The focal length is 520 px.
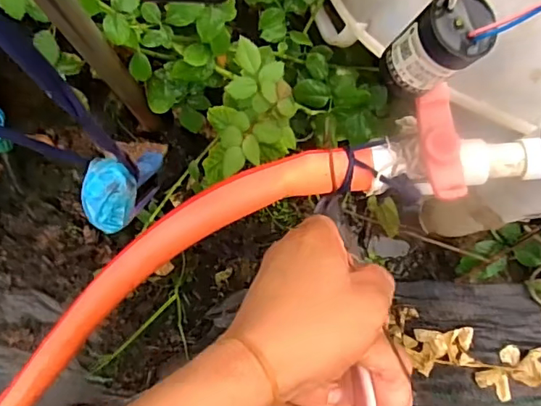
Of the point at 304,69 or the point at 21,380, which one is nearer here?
the point at 21,380

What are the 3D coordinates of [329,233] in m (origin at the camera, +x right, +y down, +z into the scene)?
(0.032, 0.017, 0.284)

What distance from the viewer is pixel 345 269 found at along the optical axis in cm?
26.6

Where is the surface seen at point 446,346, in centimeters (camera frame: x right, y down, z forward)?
(21.4, 17.4, 62.9)

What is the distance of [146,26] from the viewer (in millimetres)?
453

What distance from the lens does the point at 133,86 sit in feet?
1.715

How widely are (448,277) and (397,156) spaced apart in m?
0.347

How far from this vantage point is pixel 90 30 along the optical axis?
0.407 m

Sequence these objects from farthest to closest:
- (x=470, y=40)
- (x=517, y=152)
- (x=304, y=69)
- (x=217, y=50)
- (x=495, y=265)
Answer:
(x=495, y=265)
(x=304, y=69)
(x=217, y=50)
(x=517, y=152)
(x=470, y=40)

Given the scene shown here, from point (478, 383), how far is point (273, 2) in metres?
0.516

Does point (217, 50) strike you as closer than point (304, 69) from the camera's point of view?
Yes

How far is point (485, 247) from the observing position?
64.5 cm

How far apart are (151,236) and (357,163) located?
0.562 ft

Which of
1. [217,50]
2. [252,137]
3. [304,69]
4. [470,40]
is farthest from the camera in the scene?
[304,69]

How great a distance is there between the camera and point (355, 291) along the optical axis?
0.260 metres

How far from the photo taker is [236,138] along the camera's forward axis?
1.448ft

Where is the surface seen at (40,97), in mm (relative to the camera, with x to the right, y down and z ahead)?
(-279, -128, 628)

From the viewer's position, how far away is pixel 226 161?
1.458 ft

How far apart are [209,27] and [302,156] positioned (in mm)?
182

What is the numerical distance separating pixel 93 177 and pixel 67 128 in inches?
16.64

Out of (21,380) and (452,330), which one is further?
(452,330)

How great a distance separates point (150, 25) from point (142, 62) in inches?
1.29

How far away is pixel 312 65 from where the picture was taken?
0.559 m
